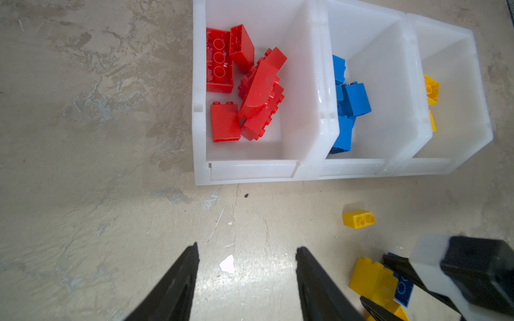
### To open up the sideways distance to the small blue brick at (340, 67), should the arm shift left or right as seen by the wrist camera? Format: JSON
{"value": "left"}

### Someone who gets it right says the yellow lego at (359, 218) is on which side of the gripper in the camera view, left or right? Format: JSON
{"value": "right"}

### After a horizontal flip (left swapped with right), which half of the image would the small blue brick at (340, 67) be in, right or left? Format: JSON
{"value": "left"}

